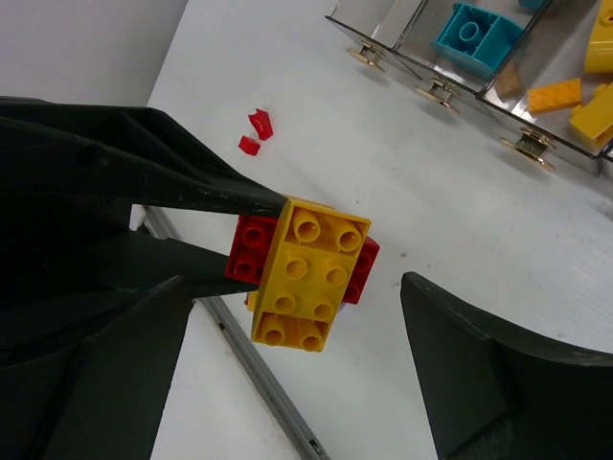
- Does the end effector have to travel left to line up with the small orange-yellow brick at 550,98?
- No
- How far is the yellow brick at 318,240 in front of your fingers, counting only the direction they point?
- Around 1.0 centimeters
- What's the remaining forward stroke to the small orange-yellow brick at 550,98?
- Around 15.8 centimeters
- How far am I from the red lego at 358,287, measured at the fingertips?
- Around 3.8 centimeters
